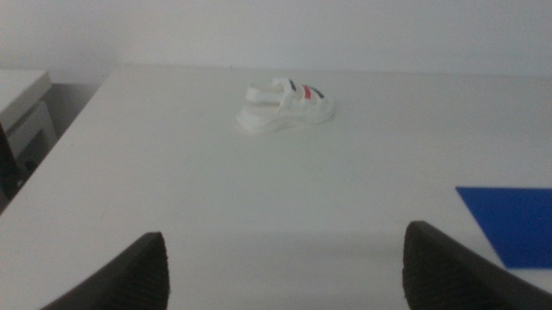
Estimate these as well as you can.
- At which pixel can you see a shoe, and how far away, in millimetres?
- x=286, y=107, 462 millimeters
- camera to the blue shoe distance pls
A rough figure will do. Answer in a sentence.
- I can't answer that: there isn't a blue shoe in the photo.
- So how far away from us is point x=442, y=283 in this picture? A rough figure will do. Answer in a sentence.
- Point x=442, y=283 has a depth from the camera of 95 millimeters.
